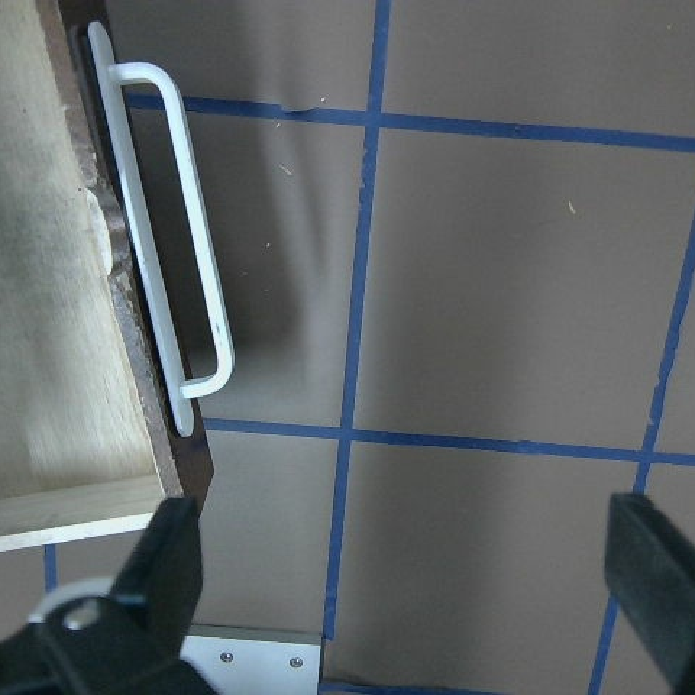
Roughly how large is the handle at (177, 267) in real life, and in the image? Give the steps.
Physical size ≈ 16.6 cm
Edges: (134, 62), (205, 395)
Size in the image = √((205 − 134)² + (395 − 62)²) = 340 px
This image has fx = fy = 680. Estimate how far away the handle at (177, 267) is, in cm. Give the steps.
Distance from the camera = focal length × physical size / size in the image = 680 × 16.6 / 340 = 33.2 cm
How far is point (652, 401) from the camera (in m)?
0.52
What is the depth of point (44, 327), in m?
0.39
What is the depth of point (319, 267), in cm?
49.5
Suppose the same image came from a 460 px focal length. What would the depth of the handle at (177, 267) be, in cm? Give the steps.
Distance from the camera = focal length × physical size / size in the image = 460 × 16.6 / 340 = 22.5 cm
